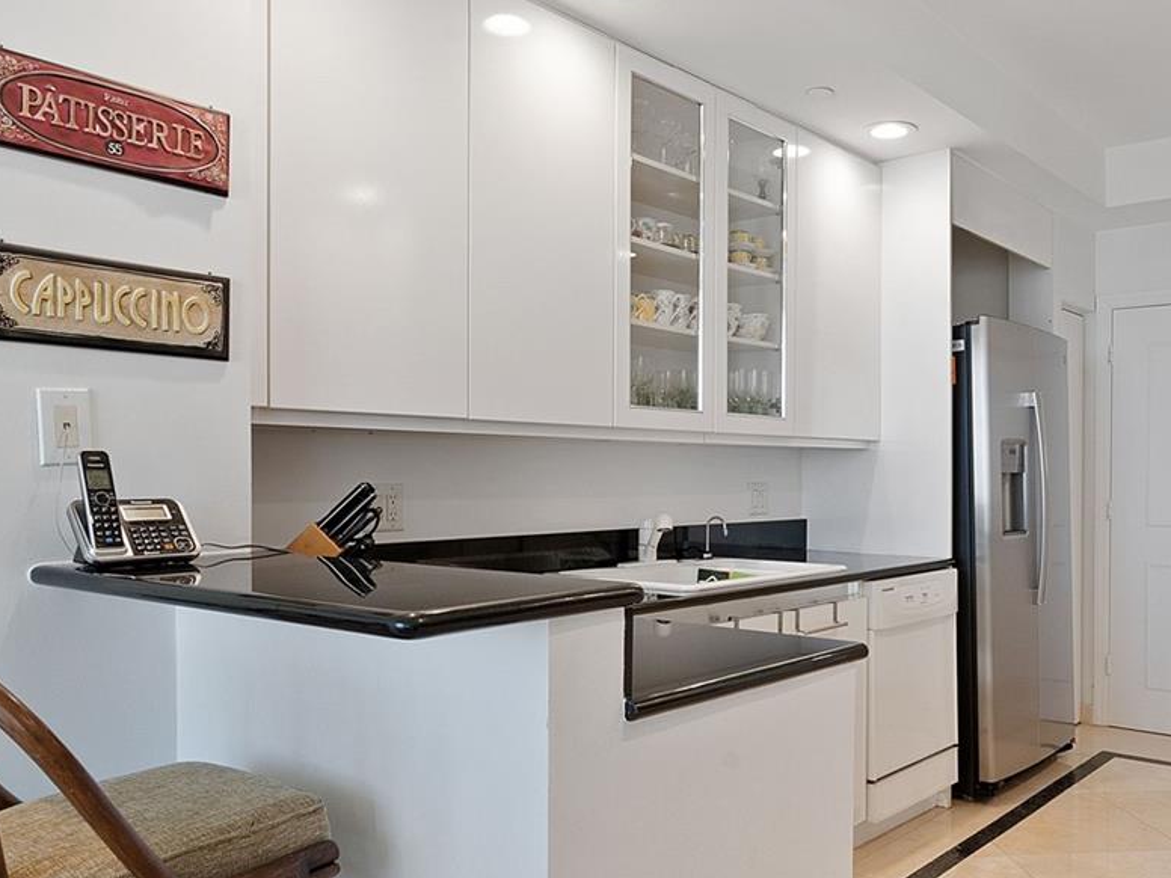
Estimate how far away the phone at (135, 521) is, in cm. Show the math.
Edge pixels: (74, 545), (200, 546)
Actual size across the line of sight ≈ 20.1 cm
Size in pixels = √((200 − 74)² + (546 − 545)²) = 126 px
Focal length ≈ 1070 px
Distance from the camera = focal length × actual size / size in pixels = 1070 × 20.1 / 126 = 170.7 cm
